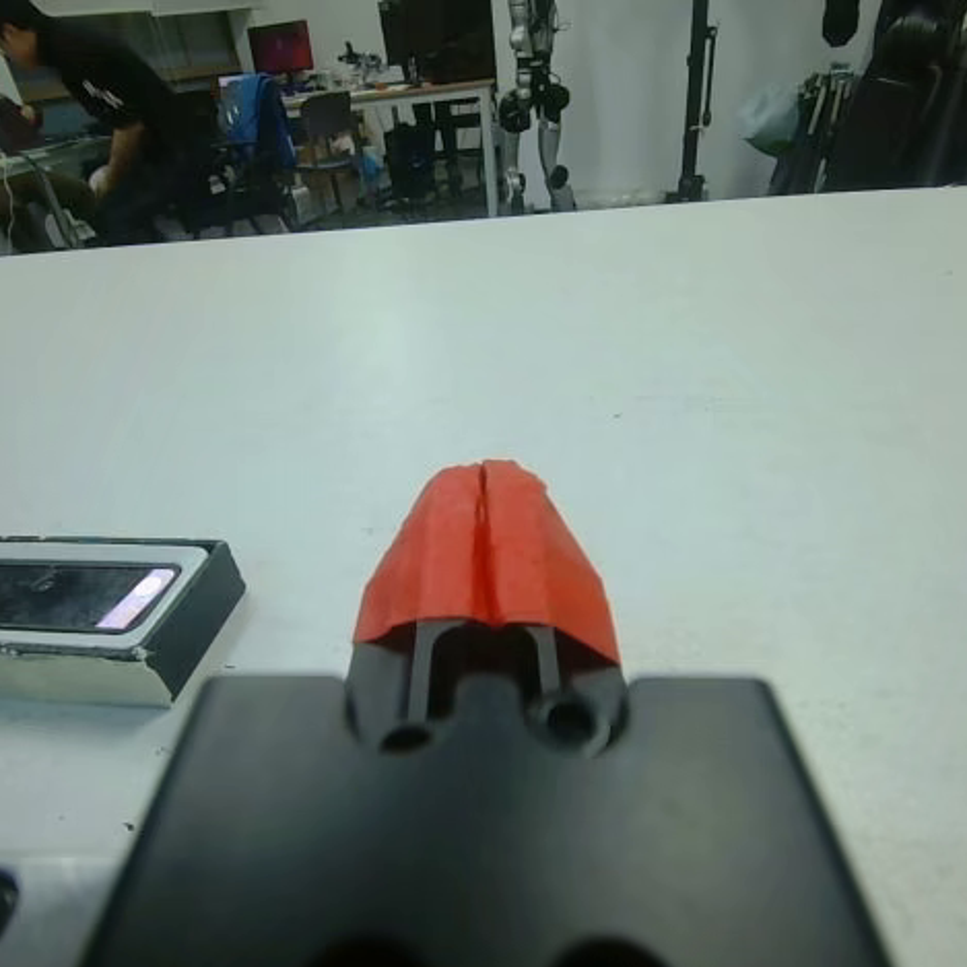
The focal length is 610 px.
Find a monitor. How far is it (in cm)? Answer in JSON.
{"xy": [285, 46], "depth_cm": 323.7}
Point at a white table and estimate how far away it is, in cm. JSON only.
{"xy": [873, 349], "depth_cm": 32.5}
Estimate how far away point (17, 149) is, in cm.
259.6
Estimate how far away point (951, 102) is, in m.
1.472
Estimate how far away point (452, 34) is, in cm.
265.2
